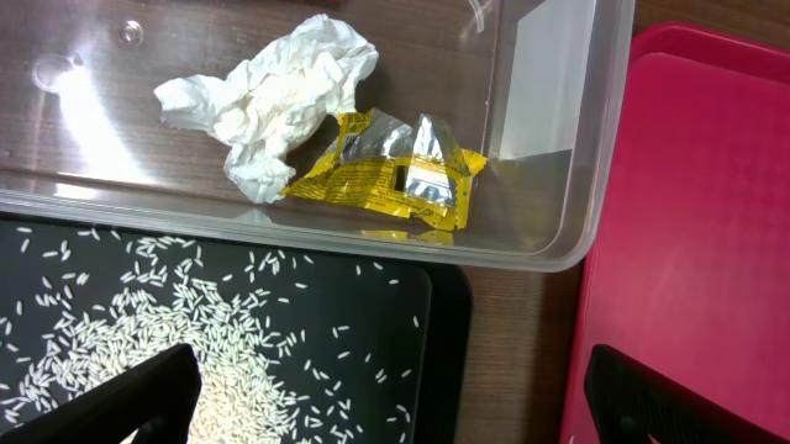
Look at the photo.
The left-right offset of the red tray at 684,304 with respect to the end effector is 20.3 centimetres to the right.
The approach depth from the fingertips to the red tray at 684,304 is about 15.5 centimetres.
